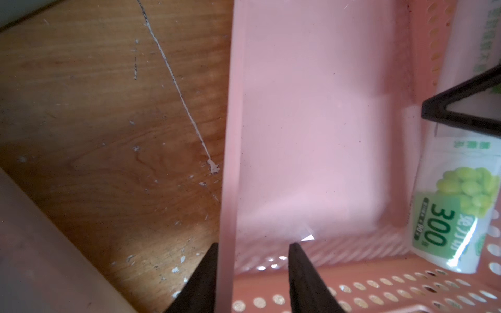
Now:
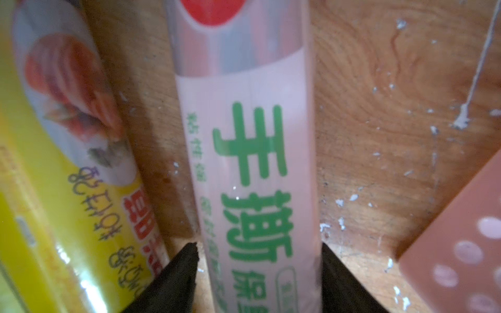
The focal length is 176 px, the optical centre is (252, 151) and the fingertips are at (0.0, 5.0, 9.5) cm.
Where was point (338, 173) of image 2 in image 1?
[159, 253]
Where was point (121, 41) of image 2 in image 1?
out of view
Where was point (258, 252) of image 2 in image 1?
out of view
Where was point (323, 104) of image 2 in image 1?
[116, 222]
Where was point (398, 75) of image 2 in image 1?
[155, 173]
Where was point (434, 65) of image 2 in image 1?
[174, 153]
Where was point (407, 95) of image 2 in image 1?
[170, 178]
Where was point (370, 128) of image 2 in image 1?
[161, 212]
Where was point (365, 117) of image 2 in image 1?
[152, 208]
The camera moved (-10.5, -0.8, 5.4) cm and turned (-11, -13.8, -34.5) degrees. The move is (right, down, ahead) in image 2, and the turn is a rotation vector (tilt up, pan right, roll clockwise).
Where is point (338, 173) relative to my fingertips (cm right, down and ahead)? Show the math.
In image 1: (159, 253)
Lens distortion: small
Corrected for the turn = (159, 253) rotated by (11, 13.8, 34.5) degrees = (185, 159)
Disparity in x = 185 - 338 = -153 px
Pixels from centre = 185 - 252 = -67 px
Depth = (focal length * move right - pixels from centre * move ahead) / disparity = (176 * (-10.5) - (-67) * 5.4) / (-153) = (-1848 - (-361.8)) / (-153) = -1486.2 / (-153) = 9.7 cm
Right of the camera = (x - centre x) * depth / focal length = (338 - 252) * 9.7 / 176 = 4.7 cm
Down from the camera = (y - centre y) * depth / focal length = (173 - 151) * 9.7 / 176 = 1.2 cm
From the fingertips = (right, down, depth) - fingertips = (4.7, 1.2, 9.7) - (0.0, 5.0, 9.5) = (4.7, -3.8, 0.2) cm
Between the fingers? no
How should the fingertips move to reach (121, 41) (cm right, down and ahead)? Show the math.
In image 1: out of view, so can't triangulate
Depth by eye ~ 8.5 cm
Right of the camera ~ -6.4 cm
Down from the camera ~ -5.0 cm
From the fingertips = (right, down, depth) - fingertips = (-6.4, -5.0, 8.5) - (0.0, 5.0, 9.5) = (-6.4, -10.0, -1.0) cm
Between the fingers? no
